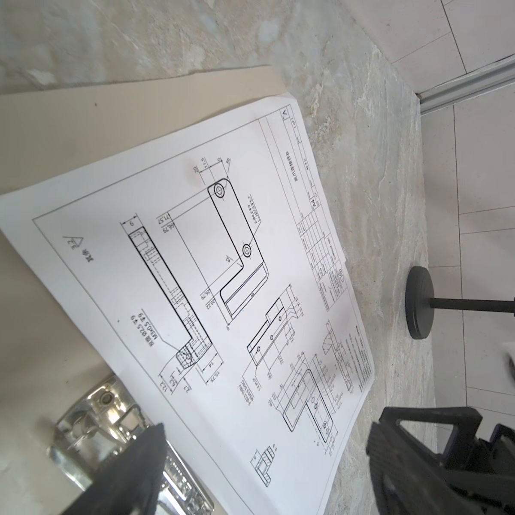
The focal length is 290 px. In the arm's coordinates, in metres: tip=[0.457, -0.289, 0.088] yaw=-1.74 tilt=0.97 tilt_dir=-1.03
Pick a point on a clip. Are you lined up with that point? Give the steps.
Clip: pixel (102, 423)
Spot straight below the gripper: (156, 393)
Offset right in the picture ≈ -0.024 m
Offset up in the picture ≈ -0.006 m
Picture right, in the arm's axes = (cos(yaw), sin(yaw)) = (cos(-1.74), sin(-1.74)) = (-0.168, -0.986)
Picture up, in the arm's axes = (-sin(yaw), cos(yaw)) = (0.986, -0.168)
Move = offset right × picture right + offset up × picture up = -0.024 × (-0.168, -0.986) + (-0.006) × (0.986, -0.168) = (-0.002, 0.025) m
New position = tip + move = (0.457, -0.289) + (-0.002, 0.025) = (0.455, -0.264) m
Length of the move = √((-0.002)² + 0.025²) = 0.025 m
Lined up (within 0.02 m)? 0.025 ≥ 0.02, so no
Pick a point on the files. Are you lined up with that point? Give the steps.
Files: pixel (226, 267)
Spot straight below the gripper: (156, 393)
Offset right in the picture ≈ 0.042 m
Offset up in the picture ≈ 0.063 m
Picture right, in the arm's axes = (cos(yaw), sin(yaw)) = (cos(-1.74), sin(-1.74)) = (-0.168, -0.986)
Picture up, in the arm's axes = (-sin(yaw), cos(yaw)) = (0.986, -0.168)
Move = offset right × picture right + offset up × picture up = 0.042 × (-0.168, -0.986) + 0.063 × (0.986, -0.168) = (0.055, -0.052) m
New position = tip + move = (0.457, -0.289) + (0.055, -0.052) = (0.512, -0.341) m
Length of the move = √(0.055² + (-0.052)²) = 0.076 m
Lined up (within 0.02 m)? 0.076 ≥ 0.02, so no
